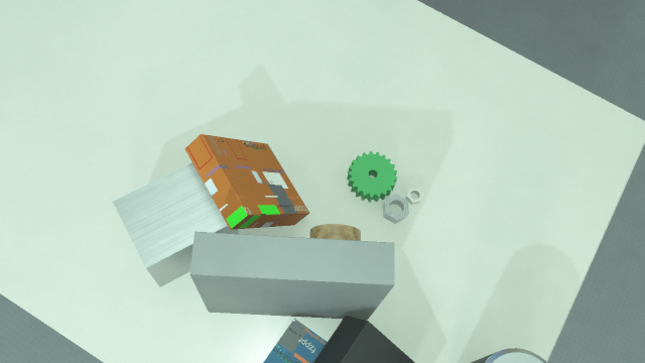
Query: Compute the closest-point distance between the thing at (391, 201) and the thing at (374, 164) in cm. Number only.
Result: 0.4
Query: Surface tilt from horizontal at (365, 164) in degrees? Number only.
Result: 1
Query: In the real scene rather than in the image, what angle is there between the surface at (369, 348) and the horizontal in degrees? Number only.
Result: 28
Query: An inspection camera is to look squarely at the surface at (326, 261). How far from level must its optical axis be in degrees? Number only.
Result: 90
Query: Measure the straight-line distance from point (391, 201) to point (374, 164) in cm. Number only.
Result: 4.4
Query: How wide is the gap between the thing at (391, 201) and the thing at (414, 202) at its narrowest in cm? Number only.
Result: 0.5
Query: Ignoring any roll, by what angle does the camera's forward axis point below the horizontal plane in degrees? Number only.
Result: 68
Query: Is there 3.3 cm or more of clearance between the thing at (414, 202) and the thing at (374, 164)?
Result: No
